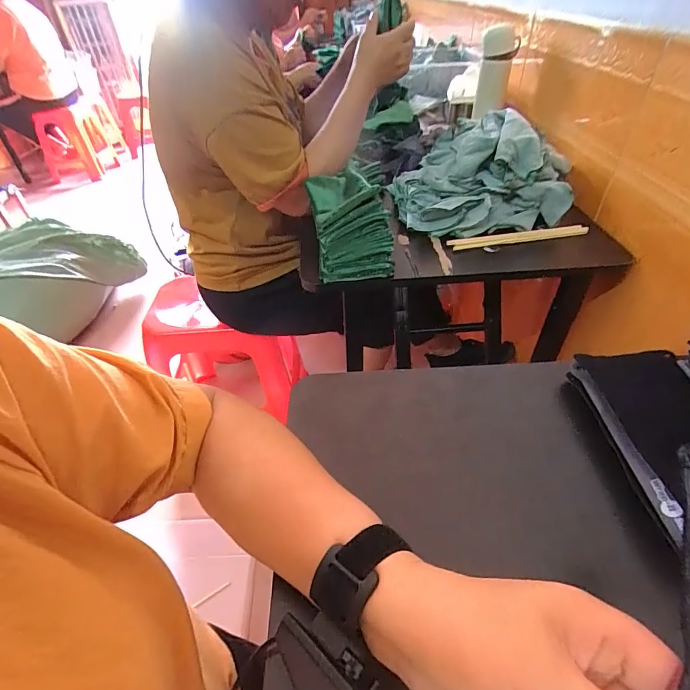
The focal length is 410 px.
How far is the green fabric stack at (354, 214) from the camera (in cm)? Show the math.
Edge pixels: (351, 159), (368, 279)
Real size ≈ 18.3 cm
Size in the image = √((368 - 351)² + (279 - 159)²) = 121 px
Depth = focal length · real size / size in the image = 410 · 18.3 / 121 = 62.0 cm
